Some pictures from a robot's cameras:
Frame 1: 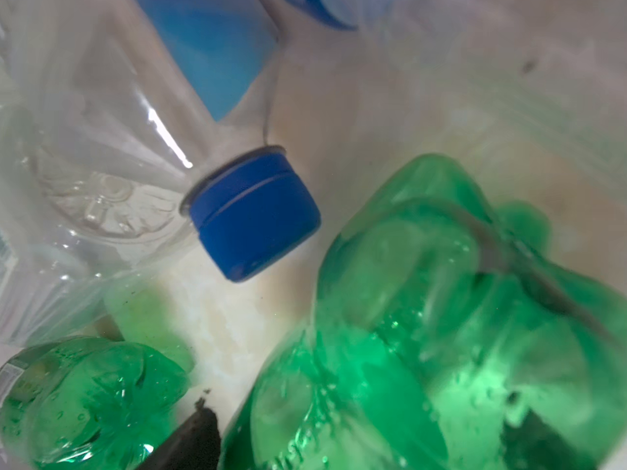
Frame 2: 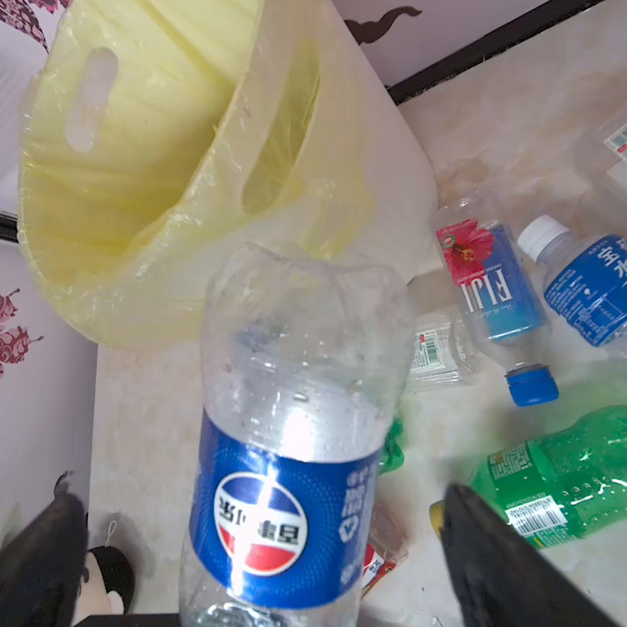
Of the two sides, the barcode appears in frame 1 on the left.
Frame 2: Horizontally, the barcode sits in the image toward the right.
